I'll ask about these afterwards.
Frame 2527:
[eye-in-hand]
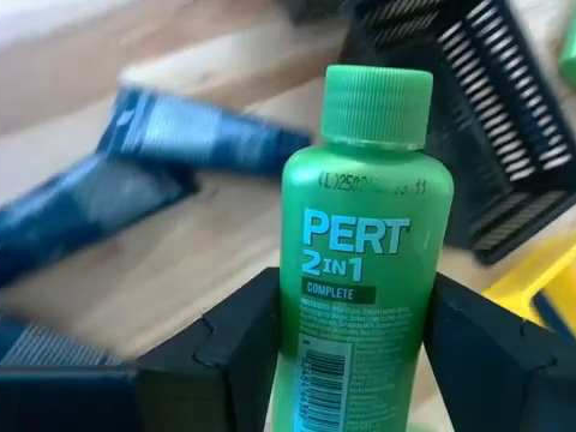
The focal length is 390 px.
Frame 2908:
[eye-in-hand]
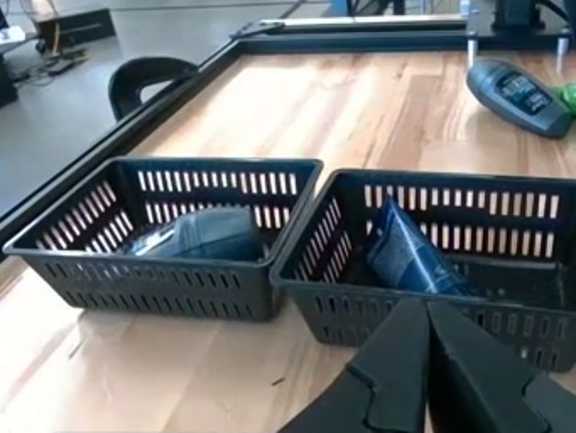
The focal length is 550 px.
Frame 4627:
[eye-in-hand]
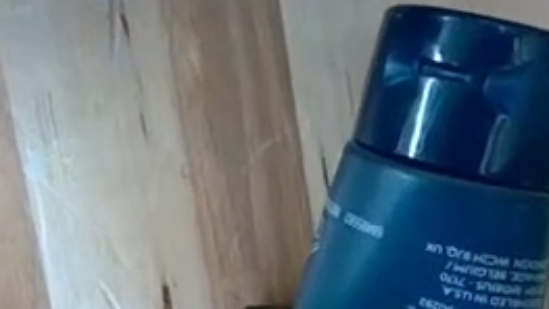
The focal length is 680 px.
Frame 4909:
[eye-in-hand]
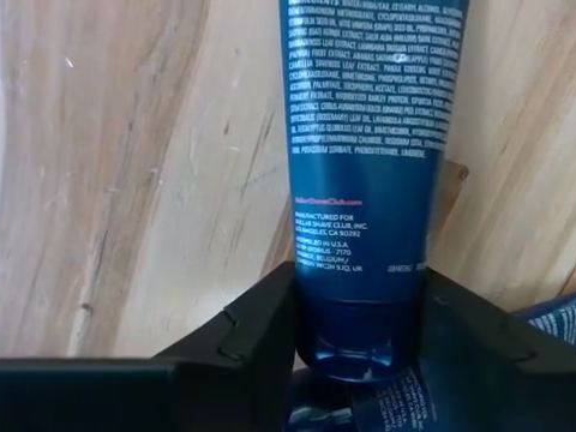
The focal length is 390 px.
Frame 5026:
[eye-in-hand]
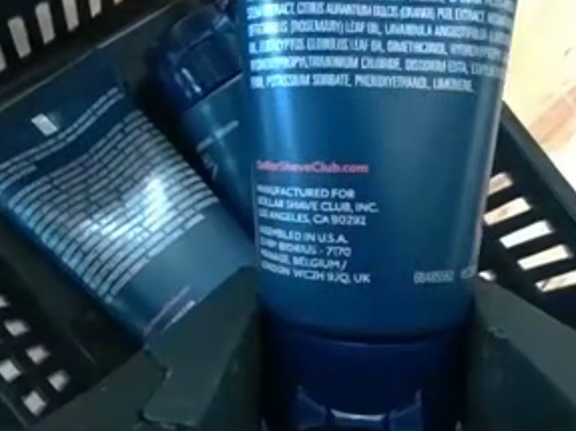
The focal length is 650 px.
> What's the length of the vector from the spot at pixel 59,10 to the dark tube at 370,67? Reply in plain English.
The segment joining the spot at pixel 59,10 and the dark tube at 370,67 has a length of 10.4 cm.
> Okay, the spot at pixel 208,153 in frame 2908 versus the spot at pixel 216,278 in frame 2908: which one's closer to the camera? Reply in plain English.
Weighing the spot at pixel 208,153 in frame 2908 against the spot at pixel 216,278 in frame 2908 for camera distance, the nearer is the spot at pixel 216,278 in frame 2908.
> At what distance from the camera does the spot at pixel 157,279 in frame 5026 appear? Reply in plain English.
The distance from the camera to the spot at pixel 157,279 in frame 5026 is 14.2 cm.
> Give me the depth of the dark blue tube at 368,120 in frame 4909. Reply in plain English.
Measured from the camera, the dark blue tube at 368,120 in frame 4909 is 7.7 cm away.
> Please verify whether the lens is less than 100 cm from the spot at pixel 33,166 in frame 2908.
no
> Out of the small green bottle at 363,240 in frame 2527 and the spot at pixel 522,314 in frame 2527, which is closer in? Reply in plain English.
The nearer to the camera, of the small green bottle at 363,240 in frame 2527 and the spot at pixel 522,314 in frame 2527, is the small green bottle at 363,240 in frame 2527.
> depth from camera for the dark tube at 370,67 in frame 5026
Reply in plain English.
The distance between the lens and the dark tube at 370,67 in frame 5026 is 7.5 cm.
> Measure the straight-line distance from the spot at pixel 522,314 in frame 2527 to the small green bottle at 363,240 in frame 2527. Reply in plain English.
The distance of the spot at pixel 522,314 in frame 2527 from the small green bottle at 363,240 in frame 2527 is about 17.2 cm.
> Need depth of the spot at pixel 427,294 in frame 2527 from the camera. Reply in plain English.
The distance from the camera to the spot at pixel 427,294 in frame 2527 is 8.5 cm.
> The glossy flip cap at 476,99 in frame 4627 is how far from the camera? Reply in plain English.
Relative to the camera, the glossy flip cap at 476,99 in frame 4627 sits at a depth of 7.7 cm.
